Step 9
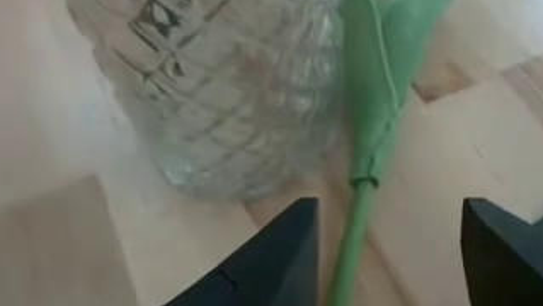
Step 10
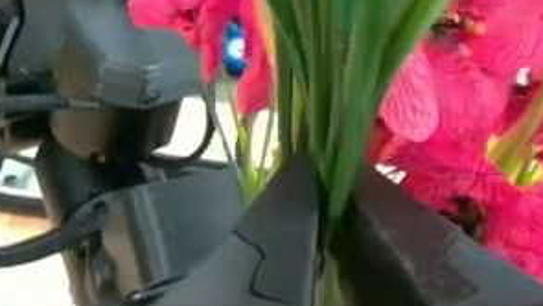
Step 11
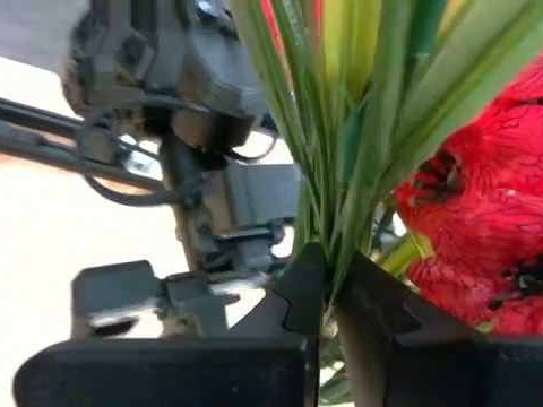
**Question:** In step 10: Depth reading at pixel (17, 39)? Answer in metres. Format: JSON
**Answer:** {"answer_m": 0.284}

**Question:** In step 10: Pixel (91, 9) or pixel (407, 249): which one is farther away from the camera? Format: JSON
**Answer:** {"answer": "pixel (91, 9)"}

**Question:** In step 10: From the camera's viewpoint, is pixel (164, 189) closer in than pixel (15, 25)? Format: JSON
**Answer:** {"answer": true}

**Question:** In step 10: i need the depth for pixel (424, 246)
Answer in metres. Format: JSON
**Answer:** {"answer_m": 0.072}

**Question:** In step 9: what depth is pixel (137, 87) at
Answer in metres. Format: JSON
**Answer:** {"answer_m": 0.109}

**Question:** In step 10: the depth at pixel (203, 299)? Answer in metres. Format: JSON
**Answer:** {"answer_m": 0.061}

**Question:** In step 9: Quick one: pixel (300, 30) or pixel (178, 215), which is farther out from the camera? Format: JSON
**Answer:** {"answer": "pixel (178, 215)"}

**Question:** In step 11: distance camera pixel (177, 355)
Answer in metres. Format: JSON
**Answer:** {"answer_m": 0.035}

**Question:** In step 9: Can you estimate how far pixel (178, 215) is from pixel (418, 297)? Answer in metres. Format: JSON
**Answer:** {"answer_m": 0.062}

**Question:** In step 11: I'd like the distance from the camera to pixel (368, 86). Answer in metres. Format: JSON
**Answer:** {"answer_m": 0.083}

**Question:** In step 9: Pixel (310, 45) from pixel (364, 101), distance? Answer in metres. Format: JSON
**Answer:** {"answer_m": 0.040}

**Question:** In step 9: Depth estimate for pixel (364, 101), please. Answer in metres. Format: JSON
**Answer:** {"answer_m": 0.143}

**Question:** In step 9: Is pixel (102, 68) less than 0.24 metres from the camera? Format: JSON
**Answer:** {"answer": true}

